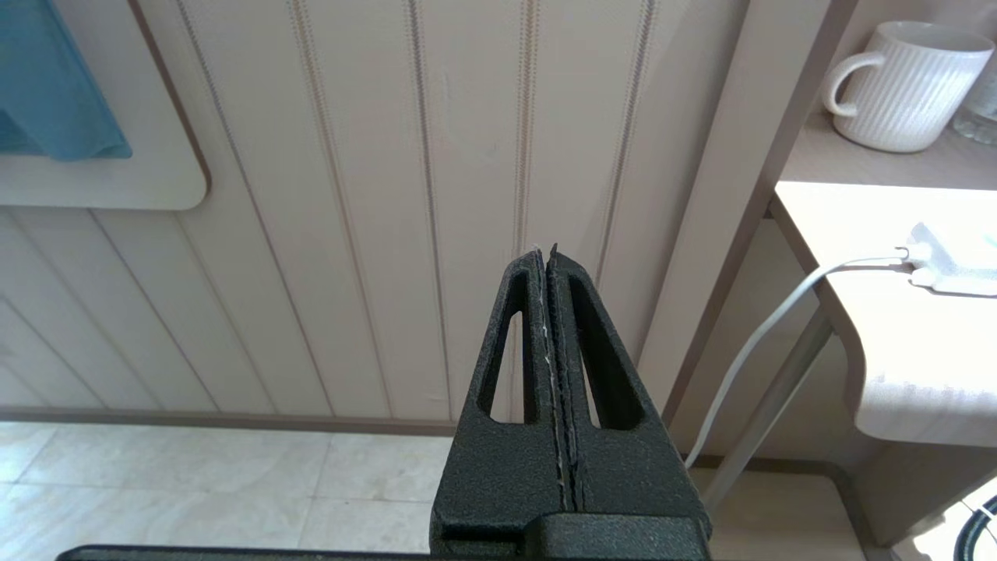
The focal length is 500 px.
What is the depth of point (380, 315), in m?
0.77
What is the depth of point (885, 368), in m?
0.29
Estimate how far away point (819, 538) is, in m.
0.90
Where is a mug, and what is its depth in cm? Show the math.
Location: (919, 65)
Edge pixels: (863, 53), (953, 112)
Size in the image = √((953 − 863)² + (112 − 53)²) = 108 px
Actual size ≈ 9.6 cm
Depth = focal length × actual size / size in the image = 500 × 9.6 / 108 = 44.4 cm
